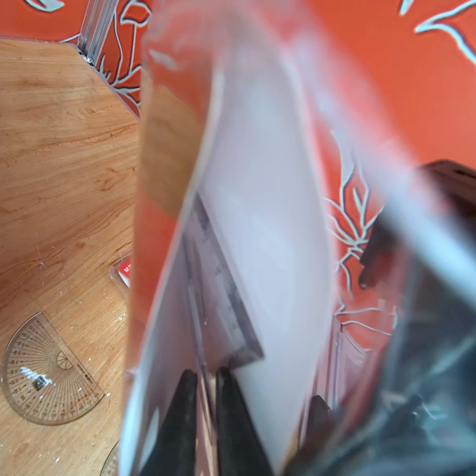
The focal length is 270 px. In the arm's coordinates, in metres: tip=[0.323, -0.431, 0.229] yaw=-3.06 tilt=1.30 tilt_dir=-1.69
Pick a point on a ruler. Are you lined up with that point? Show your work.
Ruler: at (50, 389)
Going straight down, the gripper lands at: (59, 450)
Error right in the picture ≈ -0.022 m
Error up in the picture ≈ 0.039 m
Picture right, in the arm's axes = (cos(yaw), sin(yaw)) = (cos(-3.06), sin(-3.06)) = (-0.997, -0.082)
Picture up, in the arm's axes = (-sin(yaw), cos(yaw)) = (0.082, -0.997)
Move = error right × picture right + error up × picture up = -0.022 × (-0.997, -0.082) + 0.039 × (0.082, -0.997) = (0.025, -0.037) m
Goal = tip + move = (0.323, -0.431) + (0.025, -0.037) = (0.348, -0.468) m
Distance to move = √(0.025² + (-0.037)²) = 0.045 m
Lined up (within 0.02 m)? 0.045 ≥ 0.02, so no
